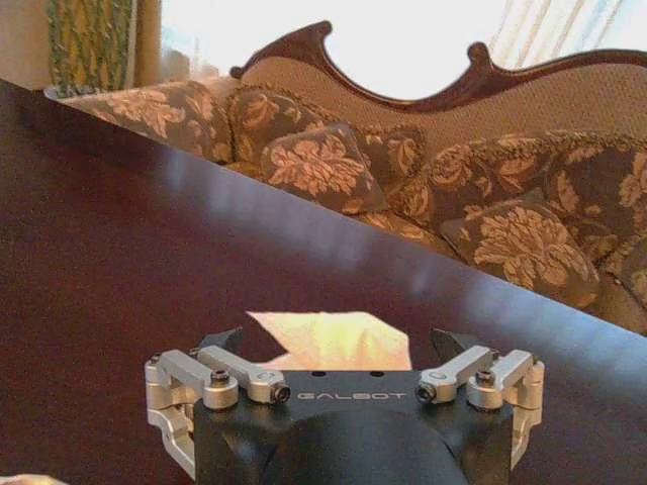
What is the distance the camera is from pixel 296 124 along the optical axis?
1354mm

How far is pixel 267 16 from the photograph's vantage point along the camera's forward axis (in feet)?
6.715

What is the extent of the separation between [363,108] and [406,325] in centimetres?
129.8

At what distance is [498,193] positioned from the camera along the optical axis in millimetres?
1208

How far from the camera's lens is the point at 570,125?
1.249 meters

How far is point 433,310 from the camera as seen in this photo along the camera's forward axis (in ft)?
0.990

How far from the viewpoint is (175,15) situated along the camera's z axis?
7.265ft

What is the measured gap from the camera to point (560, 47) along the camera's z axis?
174.4 cm

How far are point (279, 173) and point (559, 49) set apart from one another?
4.791ft

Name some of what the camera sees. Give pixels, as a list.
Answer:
- pale paper (329, 338)
- table (122, 232)

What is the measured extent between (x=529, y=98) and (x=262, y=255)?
1.345 m

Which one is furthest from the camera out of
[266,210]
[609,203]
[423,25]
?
[423,25]

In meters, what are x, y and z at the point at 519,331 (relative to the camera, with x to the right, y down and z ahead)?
(0.156, 0.069, 0.308)

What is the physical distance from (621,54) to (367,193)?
893mm

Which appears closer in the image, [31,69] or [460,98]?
[460,98]

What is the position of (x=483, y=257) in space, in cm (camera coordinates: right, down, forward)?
(44.8, 3.4, 108.0)

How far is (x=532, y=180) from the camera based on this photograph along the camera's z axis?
1.190m

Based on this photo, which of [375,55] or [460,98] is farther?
[375,55]
